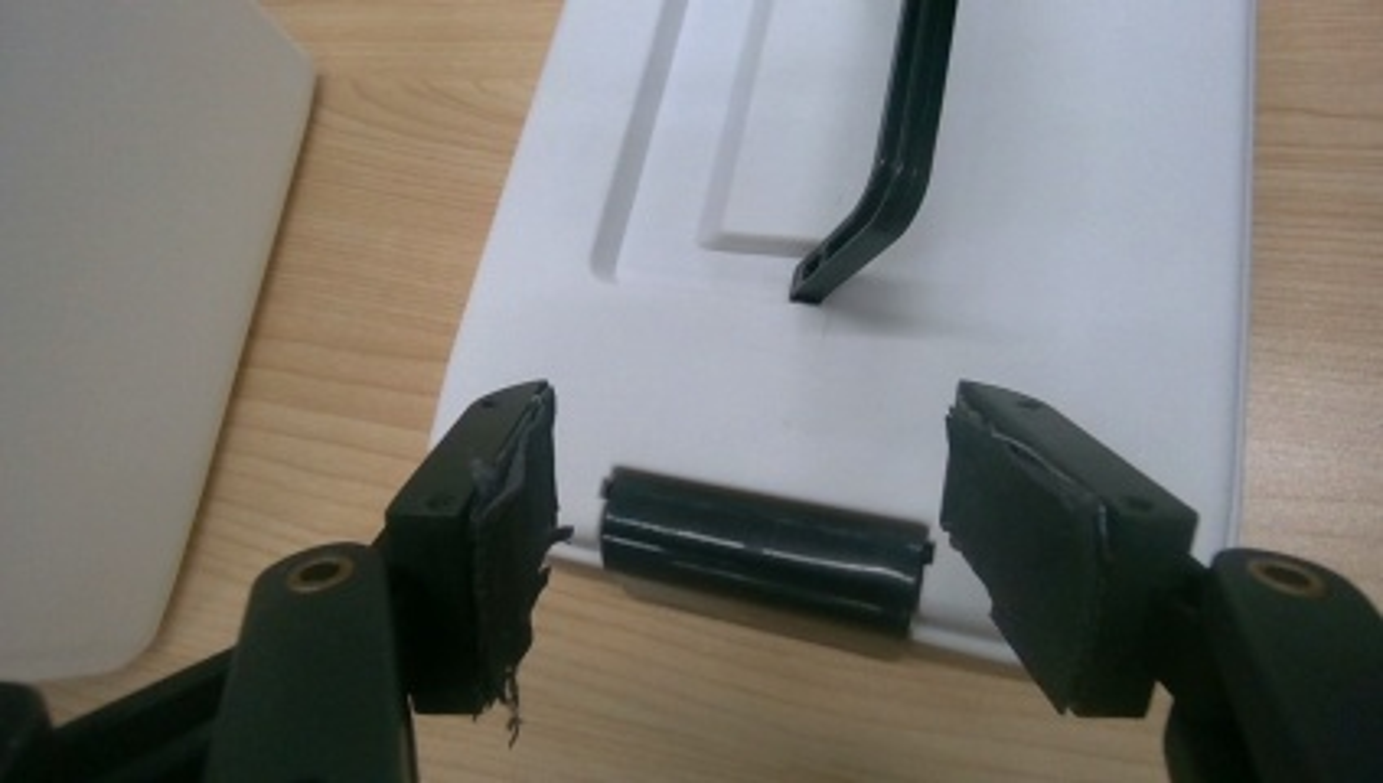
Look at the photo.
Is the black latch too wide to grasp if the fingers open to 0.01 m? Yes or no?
Yes.
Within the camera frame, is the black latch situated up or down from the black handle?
down
